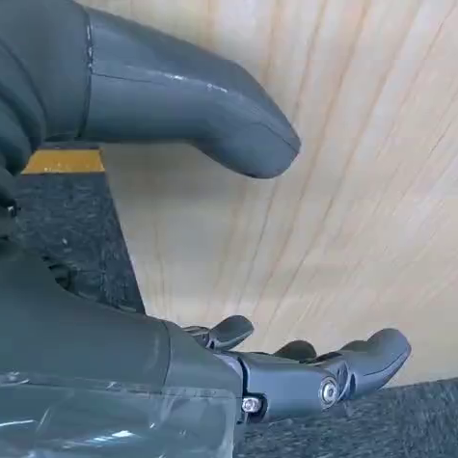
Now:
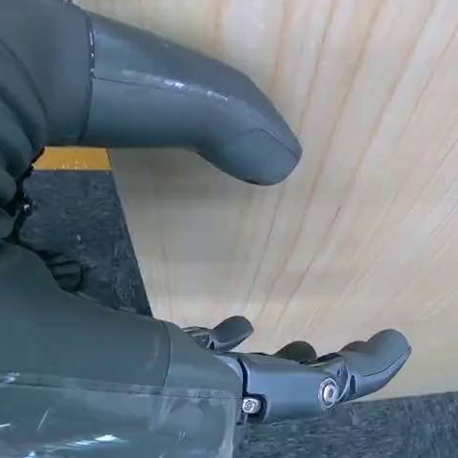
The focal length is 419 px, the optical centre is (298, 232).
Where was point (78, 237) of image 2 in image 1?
[64, 241]
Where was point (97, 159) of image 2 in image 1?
[82, 162]
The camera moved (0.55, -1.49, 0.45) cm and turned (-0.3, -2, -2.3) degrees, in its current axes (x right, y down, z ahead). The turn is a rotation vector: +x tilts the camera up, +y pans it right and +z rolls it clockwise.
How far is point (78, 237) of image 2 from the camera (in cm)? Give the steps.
In image 1: (64, 241)
Lens distortion: small
Corrected for the turn = (64, 241) rotated by (0.3, 2, 2.3) degrees = (83, 230)
Parallax in y = 230 - 237 = -7 px, too small to triangulate
Depth ≈ 76.6 cm
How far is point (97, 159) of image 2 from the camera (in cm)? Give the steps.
In image 1: (82, 162)
Lens distortion: small
Corrected for the turn = (82, 162) rotated by (0.3, 2, 2.3) degrees = (103, 153)
Parallax in x = 103 - 97 = 6 px, too small to triangulate
Depth ≈ 81.8 cm
